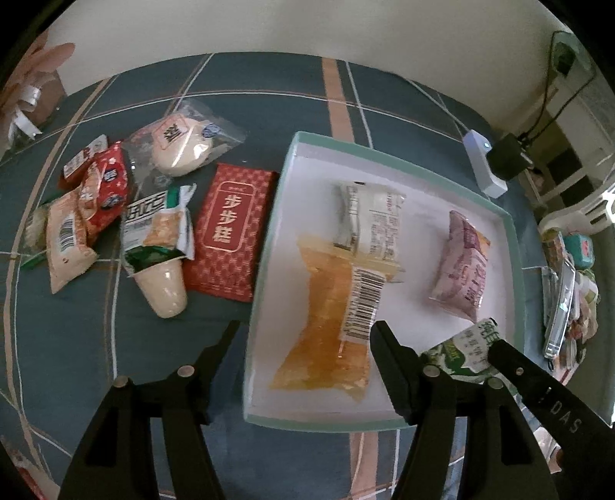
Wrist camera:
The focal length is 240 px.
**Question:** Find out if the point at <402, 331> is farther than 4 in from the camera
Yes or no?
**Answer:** Yes

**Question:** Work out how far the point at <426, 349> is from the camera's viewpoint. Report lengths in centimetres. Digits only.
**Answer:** 18.3

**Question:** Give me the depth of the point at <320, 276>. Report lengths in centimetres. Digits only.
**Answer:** 14.6

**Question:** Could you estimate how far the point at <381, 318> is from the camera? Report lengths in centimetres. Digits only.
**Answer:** 18.4

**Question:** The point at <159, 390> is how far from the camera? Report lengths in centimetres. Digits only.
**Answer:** 6.3

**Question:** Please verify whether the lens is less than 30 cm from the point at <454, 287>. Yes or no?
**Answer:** Yes

